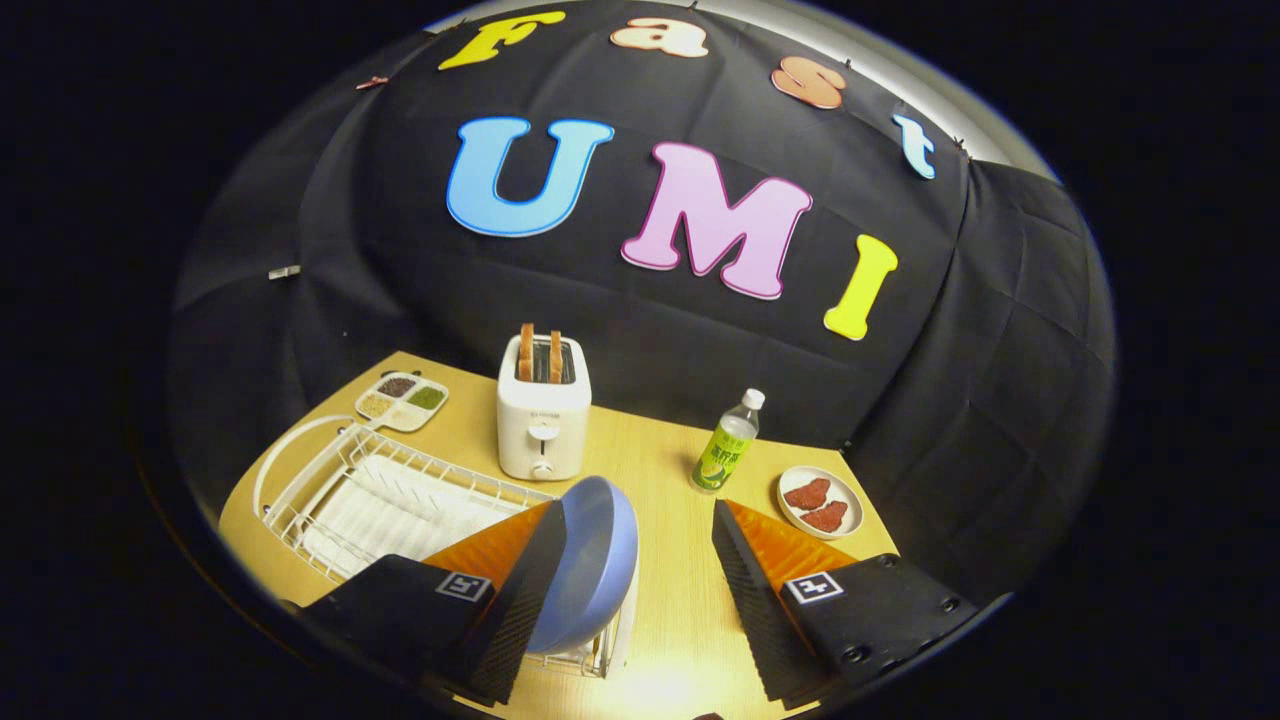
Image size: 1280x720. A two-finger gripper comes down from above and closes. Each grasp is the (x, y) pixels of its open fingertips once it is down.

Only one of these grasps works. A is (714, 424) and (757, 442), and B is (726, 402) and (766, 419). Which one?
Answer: B

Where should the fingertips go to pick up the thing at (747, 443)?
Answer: [[726, 403], [767, 417]]

